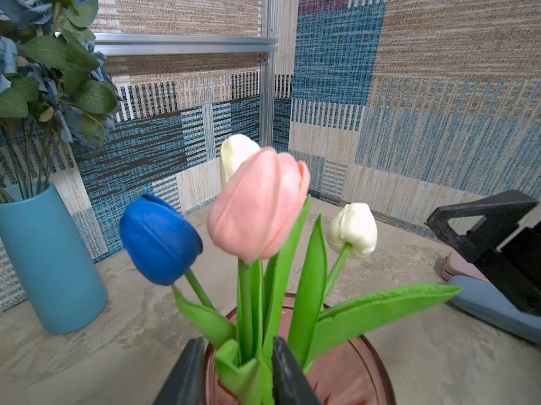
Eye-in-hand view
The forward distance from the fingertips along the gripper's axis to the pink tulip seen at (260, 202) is 0.017 meters.
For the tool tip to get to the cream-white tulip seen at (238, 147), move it 0.003 meters right, 0.056 meters up and 0.075 meters forward.
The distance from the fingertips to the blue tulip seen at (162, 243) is 0.056 meters.
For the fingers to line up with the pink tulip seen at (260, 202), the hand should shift 0.010 meters right.
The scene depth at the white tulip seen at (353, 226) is 0.186 meters.
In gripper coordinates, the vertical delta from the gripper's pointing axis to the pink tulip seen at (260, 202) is 0.052 meters up.
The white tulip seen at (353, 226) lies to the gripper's right.
